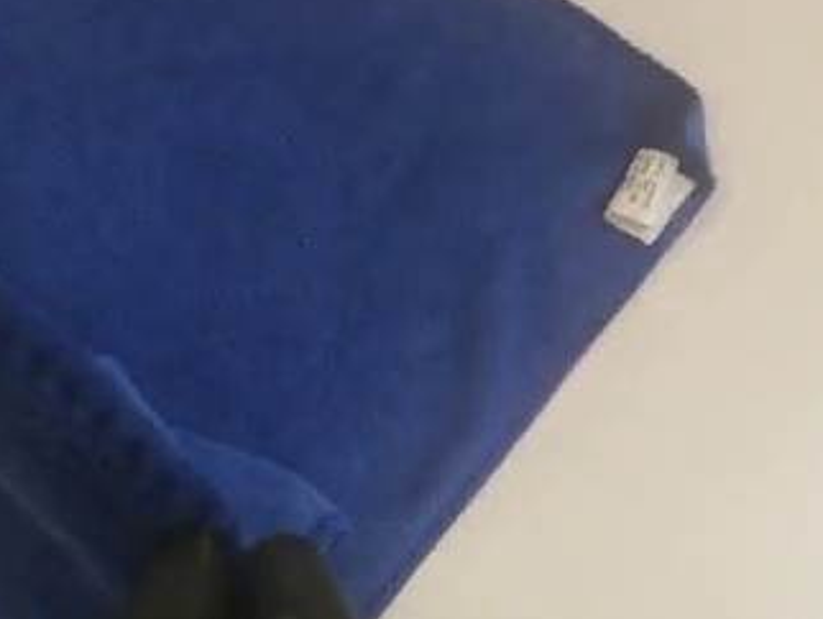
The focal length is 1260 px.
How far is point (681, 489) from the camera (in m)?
0.38
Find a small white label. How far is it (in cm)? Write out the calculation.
Location: (647, 193)
Endpoints: (625, 232), (676, 155)
Size in the image = sqrt((676 - 625)**2 + (232 - 155)**2) = 92 px
Real size ~ 3.1 cm
Distance from the camera = focal length * real size / size in the image = 1260 * 3.1 / 92 = 42.5 cm
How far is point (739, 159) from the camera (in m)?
0.41
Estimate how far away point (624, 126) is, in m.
0.41
